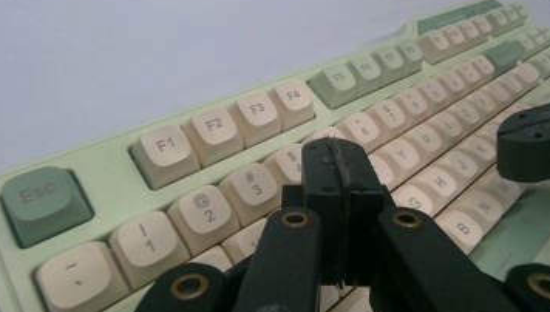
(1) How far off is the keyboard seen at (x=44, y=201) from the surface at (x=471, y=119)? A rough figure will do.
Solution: 0.18m
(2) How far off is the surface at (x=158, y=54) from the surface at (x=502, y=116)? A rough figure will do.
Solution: 0.20m
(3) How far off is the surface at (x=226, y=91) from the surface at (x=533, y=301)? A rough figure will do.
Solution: 0.17m
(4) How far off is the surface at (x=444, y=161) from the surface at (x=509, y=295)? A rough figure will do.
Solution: 0.10m
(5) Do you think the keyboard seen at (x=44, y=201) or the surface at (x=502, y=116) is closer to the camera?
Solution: the keyboard seen at (x=44, y=201)
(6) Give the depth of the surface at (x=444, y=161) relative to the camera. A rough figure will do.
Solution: 0.15m
